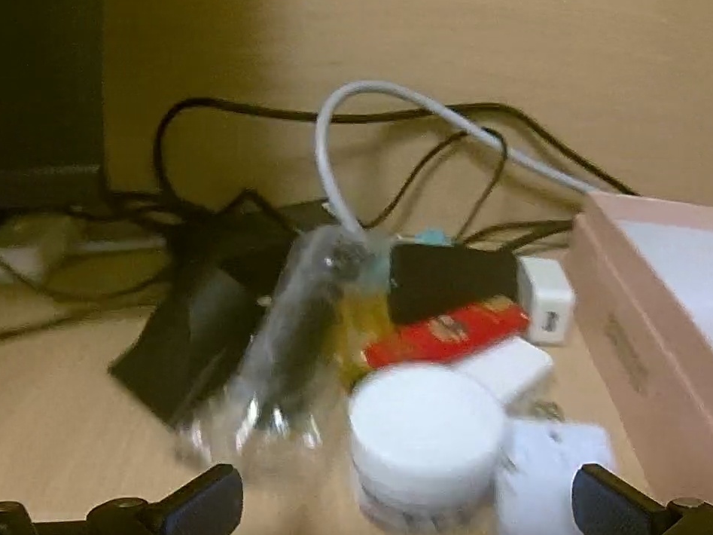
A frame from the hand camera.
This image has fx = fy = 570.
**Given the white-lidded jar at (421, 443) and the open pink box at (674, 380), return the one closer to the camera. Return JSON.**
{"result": "white-lidded jar"}

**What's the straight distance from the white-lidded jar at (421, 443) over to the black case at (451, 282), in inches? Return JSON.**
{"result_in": 4.4}

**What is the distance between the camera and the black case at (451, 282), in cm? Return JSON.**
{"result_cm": 26.7}

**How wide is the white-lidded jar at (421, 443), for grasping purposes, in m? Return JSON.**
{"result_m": 0.051}

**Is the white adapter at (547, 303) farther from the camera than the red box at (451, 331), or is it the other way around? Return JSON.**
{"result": "white adapter"}

